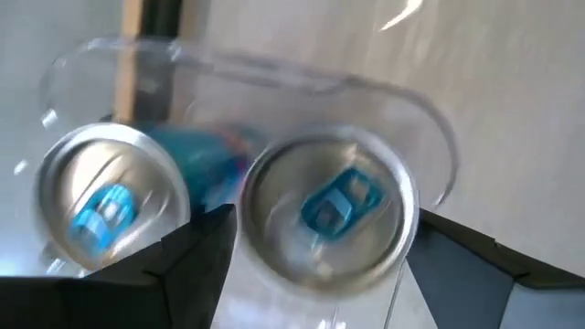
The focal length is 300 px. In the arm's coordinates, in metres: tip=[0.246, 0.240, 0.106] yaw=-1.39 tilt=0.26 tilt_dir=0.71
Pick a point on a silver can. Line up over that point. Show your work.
Silver can: at (302, 232)
Where the gripper would land: (322, 219)
Offset right in the image ≈ -0.007 m
Offset up in the image ≈ -0.004 m
Image right, in the arm's axes = (cos(yaw), sin(yaw)) = (cos(-1.39), sin(-1.39)) = (0.180, -0.984)
Image up, in the arm's axes = (-sin(yaw), cos(yaw)) = (0.984, 0.180)
Move = offset right · image right + offset up · image up = -0.007 · (0.180, -0.984) + (-0.004) · (0.984, 0.180) = (-0.005, 0.006) m
Target = tip + move = (0.246, 0.240) + (-0.005, 0.006) = (0.241, 0.246) m
Length of the move = √((-0.005)² + 0.006²) = 0.008 m
Lined up before the move (within 0.02 m)? 0.008 < 0.02, so yes
